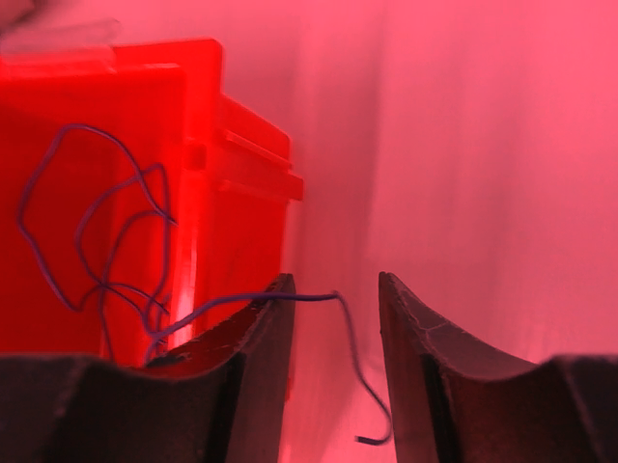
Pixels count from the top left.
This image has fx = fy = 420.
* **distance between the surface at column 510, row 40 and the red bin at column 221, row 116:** 0.121 meters.
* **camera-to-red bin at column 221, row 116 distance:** 0.128 meters.
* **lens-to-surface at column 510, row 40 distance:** 0.163 meters.
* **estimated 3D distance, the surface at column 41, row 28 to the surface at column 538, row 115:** 0.279 meters.
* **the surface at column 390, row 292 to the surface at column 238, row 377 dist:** 0.061 meters.
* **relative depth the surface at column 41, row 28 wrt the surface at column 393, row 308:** 0.152 meters.
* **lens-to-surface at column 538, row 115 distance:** 0.158 meters.
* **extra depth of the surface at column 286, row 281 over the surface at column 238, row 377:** 0.065 meters.
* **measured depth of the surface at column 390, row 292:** 0.118 meters.
